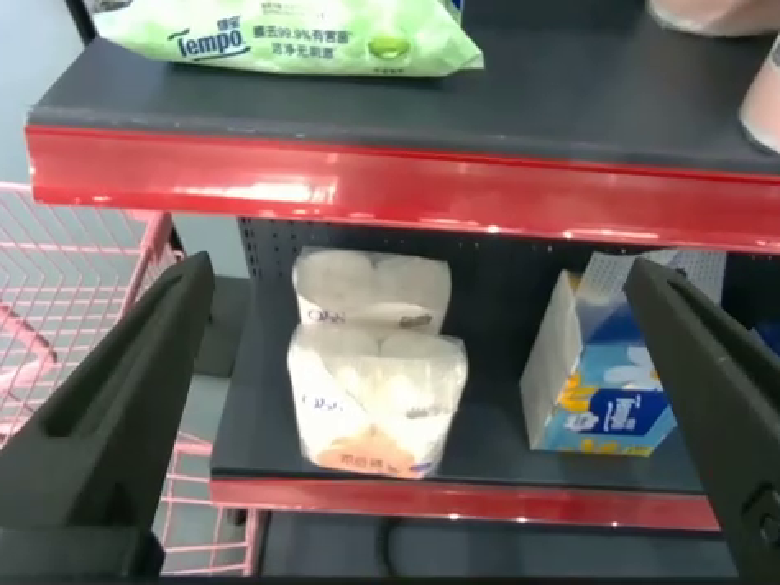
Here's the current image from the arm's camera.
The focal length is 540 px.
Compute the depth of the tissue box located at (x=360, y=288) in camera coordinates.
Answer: 57.5 centimetres.
